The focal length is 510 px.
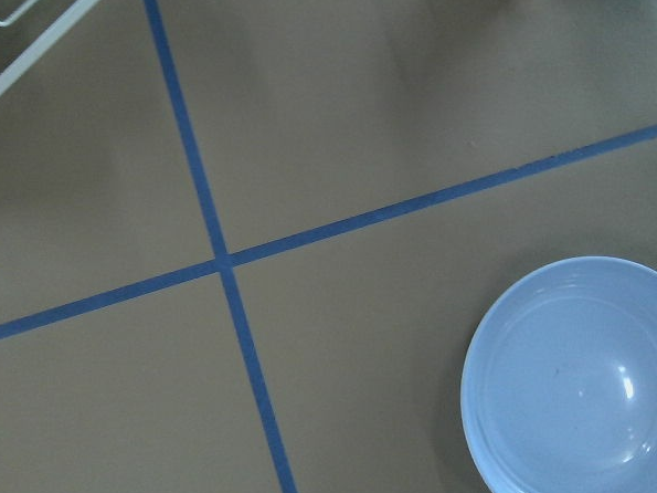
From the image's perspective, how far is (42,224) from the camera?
1.199 feet

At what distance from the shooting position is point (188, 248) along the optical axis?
372mm

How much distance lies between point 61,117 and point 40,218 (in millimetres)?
76

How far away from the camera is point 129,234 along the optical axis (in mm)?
370

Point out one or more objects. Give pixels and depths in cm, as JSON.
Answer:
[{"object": "brown table", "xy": [410, 121], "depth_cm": 39.6}, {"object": "pale blue plate", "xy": [574, 387], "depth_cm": 38.5}]

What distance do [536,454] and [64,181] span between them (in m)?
0.397

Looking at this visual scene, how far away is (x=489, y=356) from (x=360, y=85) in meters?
0.225

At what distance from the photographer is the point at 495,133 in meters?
0.401

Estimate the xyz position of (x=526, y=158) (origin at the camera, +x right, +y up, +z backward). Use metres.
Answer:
(0.153, 0.068, -0.401)

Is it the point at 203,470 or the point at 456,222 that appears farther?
the point at 456,222

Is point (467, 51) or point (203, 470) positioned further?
point (467, 51)

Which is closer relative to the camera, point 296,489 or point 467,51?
point 296,489

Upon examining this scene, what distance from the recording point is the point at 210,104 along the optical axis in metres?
0.385

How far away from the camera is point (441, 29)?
1.332ft

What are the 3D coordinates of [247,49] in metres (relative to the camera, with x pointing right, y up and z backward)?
(-0.062, 0.151, -0.391)

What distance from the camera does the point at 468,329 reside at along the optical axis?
386 millimetres

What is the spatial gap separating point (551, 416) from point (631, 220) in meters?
0.164

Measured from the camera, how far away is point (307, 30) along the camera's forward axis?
397 millimetres
